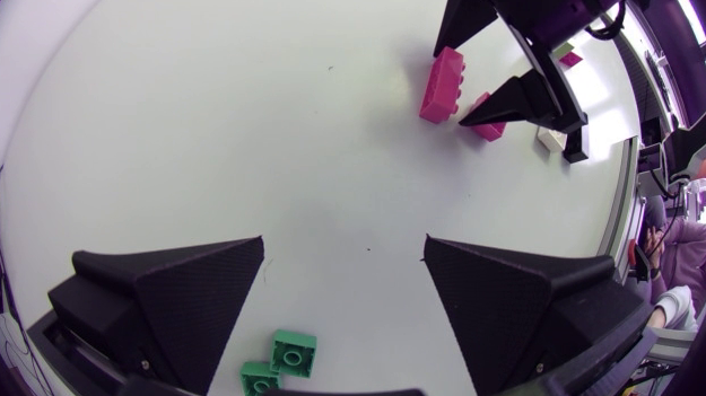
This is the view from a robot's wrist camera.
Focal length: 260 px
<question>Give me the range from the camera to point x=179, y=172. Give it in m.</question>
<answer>0.180</answer>
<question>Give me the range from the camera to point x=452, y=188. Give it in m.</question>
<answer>0.207</answer>
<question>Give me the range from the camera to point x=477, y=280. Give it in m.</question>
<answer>0.073</answer>
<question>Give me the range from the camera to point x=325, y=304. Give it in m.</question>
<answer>0.187</answer>
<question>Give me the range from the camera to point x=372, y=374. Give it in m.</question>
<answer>0.186</answer>
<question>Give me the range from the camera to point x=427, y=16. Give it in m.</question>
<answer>0.221</answer>
